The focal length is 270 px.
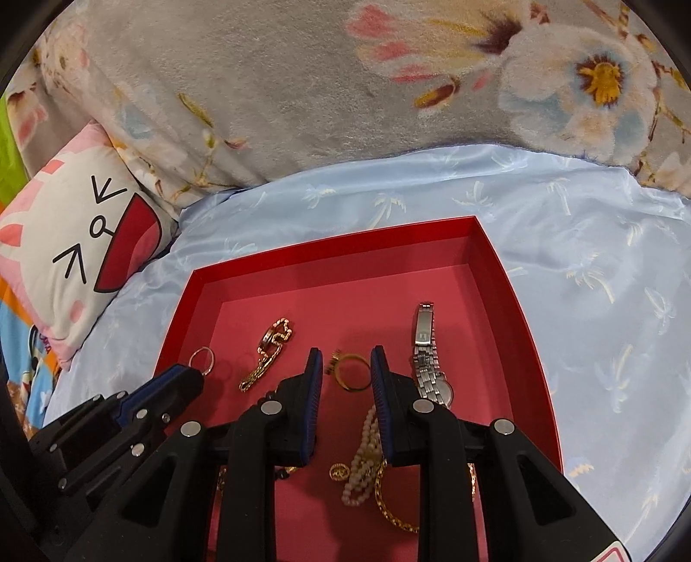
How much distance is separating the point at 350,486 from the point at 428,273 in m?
0.164

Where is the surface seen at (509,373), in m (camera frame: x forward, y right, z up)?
(0.136, 0.099, -0.050)

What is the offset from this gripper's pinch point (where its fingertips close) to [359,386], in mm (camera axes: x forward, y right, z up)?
(39, 7, -26)

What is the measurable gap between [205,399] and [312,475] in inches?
4.27

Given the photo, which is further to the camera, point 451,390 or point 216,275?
point 216,275

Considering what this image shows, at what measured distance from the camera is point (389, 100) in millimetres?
228

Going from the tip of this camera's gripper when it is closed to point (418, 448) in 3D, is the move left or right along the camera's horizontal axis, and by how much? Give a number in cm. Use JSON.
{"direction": "right", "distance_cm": 1.8}

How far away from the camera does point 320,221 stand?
10.45 inches

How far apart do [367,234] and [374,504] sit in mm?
177

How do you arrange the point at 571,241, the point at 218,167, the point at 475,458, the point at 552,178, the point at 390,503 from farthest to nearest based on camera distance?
the point at 218,167, the point at 552,178, the point at 571,241, the point at 390,503, the point at 475,458

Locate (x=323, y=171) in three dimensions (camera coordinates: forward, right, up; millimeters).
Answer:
(300, -29, 143)

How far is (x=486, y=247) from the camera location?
0.158m

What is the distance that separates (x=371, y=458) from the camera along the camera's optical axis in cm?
12.8

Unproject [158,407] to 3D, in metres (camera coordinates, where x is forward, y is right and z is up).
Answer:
(0.099, -0.094, -0.058)

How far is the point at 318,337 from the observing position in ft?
0.648

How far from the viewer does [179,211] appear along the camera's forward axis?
42.3 centimetres

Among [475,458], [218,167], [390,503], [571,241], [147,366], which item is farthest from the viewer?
[218,167]

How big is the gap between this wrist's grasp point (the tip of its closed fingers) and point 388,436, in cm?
6.2

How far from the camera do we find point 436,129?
0.247 metres

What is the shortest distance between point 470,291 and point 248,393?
0.606ft

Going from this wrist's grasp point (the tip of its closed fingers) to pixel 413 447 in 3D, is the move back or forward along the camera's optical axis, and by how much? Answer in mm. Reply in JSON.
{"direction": "back", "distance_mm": 66}

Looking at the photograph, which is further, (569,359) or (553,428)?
(569,359)

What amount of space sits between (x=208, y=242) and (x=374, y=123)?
241 millimetres

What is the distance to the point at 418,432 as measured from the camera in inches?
2.69

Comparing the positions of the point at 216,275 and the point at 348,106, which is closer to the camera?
the point at 216,275

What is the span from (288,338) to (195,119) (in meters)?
0.316

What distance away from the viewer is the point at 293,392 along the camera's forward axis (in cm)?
8.7
